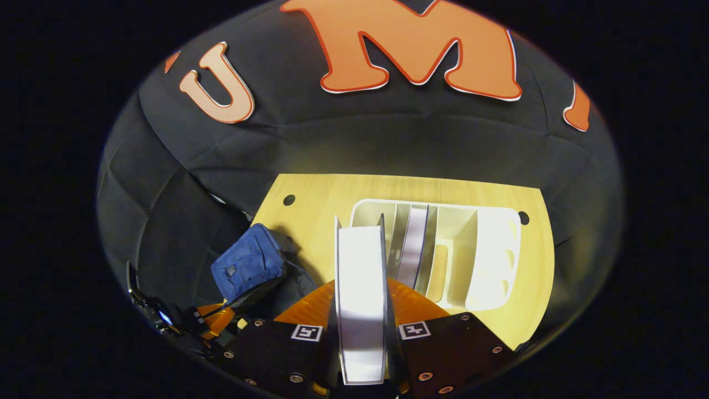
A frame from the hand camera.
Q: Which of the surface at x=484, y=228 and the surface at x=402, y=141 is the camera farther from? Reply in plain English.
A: Comparing how far the surface at x=484, y=228 and the surface at x=402, y=141 are from the camera, the farther is the surface at x=402, y=141.
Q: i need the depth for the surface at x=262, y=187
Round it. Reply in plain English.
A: Measured from the camera, the surface at x=262, y=187 is 0.76 m away.
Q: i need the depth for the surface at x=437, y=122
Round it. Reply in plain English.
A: The z-distance from the camera to the surface at x=437, y=122 is 0.29 m.
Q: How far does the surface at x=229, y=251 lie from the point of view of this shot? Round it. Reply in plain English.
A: The camera is separated from the surface at x=229, y=251 by 0.45 m.
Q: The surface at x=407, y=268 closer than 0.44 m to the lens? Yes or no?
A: Yes
